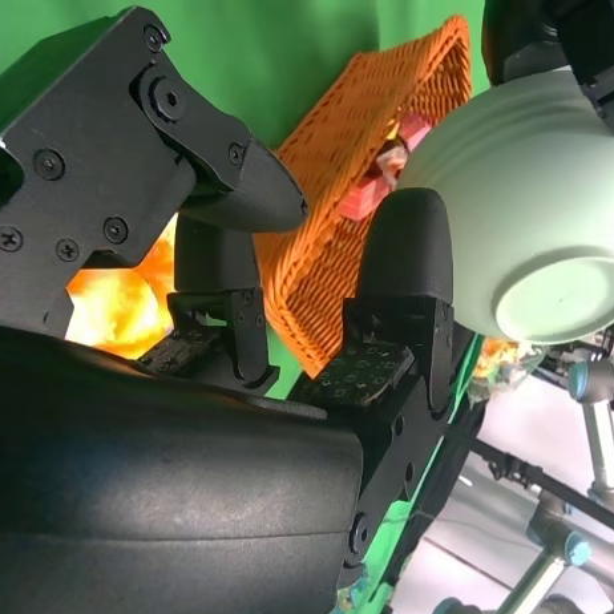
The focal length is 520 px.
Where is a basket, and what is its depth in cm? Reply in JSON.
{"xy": [421, 76], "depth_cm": 36.7}
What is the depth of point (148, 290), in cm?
24.4
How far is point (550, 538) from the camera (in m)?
1.316
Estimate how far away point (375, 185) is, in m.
0.468
